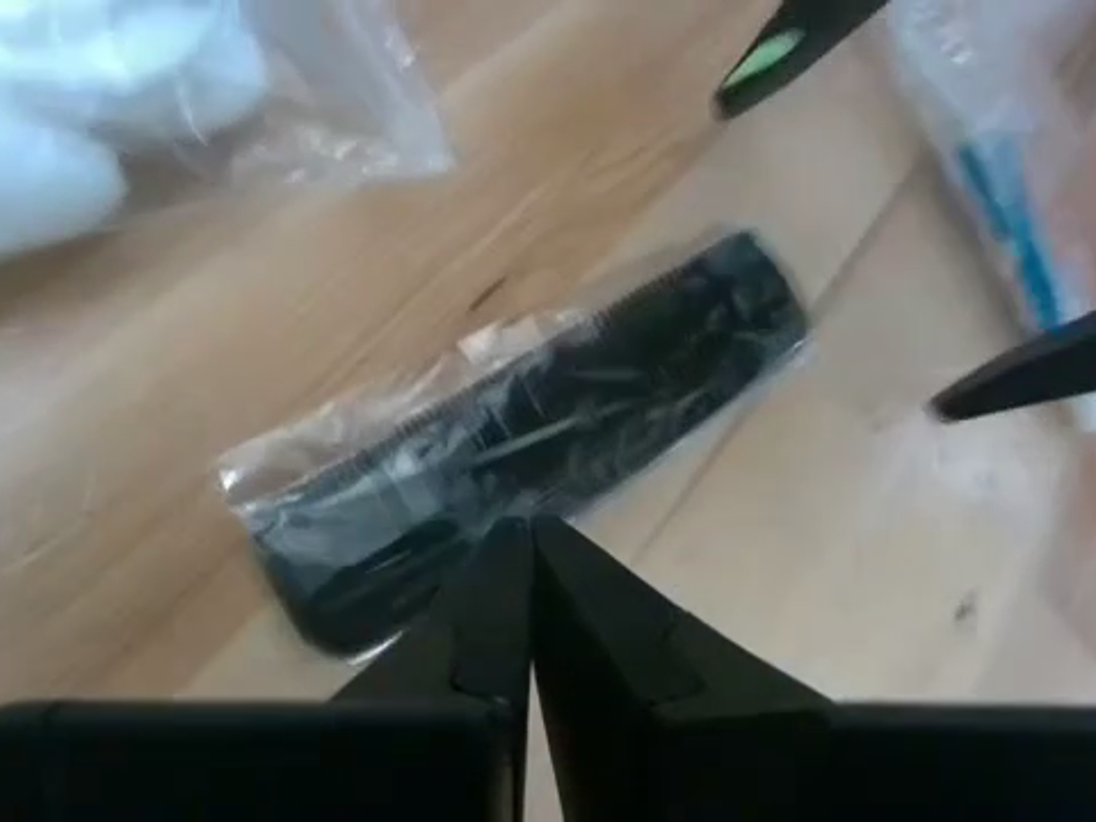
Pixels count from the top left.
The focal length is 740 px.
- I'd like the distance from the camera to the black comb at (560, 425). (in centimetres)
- Approx. 13.5 centimetres
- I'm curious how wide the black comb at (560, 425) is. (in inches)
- Approx. 1.1 inches
